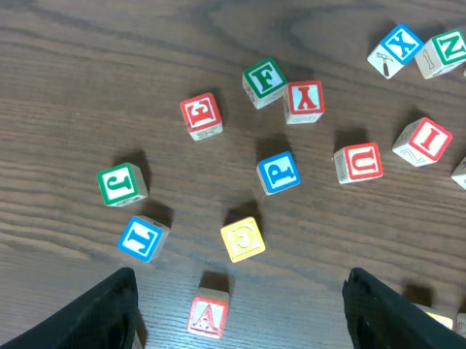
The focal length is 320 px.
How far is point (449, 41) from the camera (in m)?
0.282
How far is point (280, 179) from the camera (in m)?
0.268
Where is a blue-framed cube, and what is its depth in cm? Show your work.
Pixel: (278, 170)
Endpoints: (261, 179), (296, 166)
Size in the image = √((296 − 261)² + (179 − 166)²) = 37 px
Physical size ≈ 3.2 cm
Depth = focal length × physical size / size in the image = 320 × 3.2 / 37 = 27.7 cm
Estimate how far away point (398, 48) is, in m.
0.282
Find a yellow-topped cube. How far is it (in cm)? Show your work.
Pixel: (241, 234)
Endpoints: (236, 222), (249, 256)
Size in the image = √((249 − 236)² + (256 − 222)²) = 36 px
Physical size ≈ 3.0 cm
Depth = focal length × physical size / size in the image = 320 × 3.0 / 36 = 26.7 cm
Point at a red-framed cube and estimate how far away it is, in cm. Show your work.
Pixel: (200, 111)
Endpoints: (186, 122), (219, 111)
Size in the image = √((219 − 186)² + (122 − 111)²) = 35 px
Physical size ≈ 3.0 cm
Depth = focal length × physical size / size in the image = 320 × 3.0 / 35 = 27.4 cm
